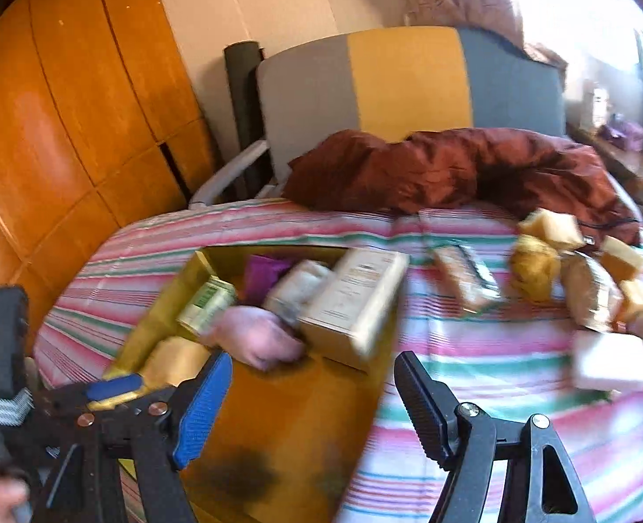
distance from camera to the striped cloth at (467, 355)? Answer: 21 centimeters
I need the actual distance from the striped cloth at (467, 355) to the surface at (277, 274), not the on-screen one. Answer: 21 centimeters
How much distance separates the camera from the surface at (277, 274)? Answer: 29 centimeters
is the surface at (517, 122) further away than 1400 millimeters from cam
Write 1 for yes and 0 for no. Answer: 0
